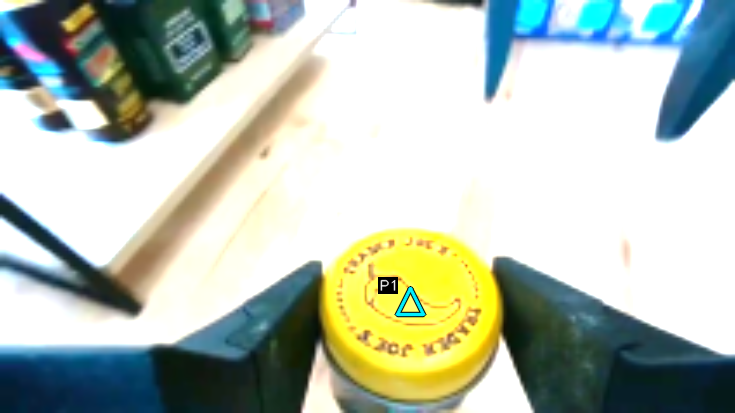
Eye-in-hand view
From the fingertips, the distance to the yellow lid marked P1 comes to 2.2 cm.
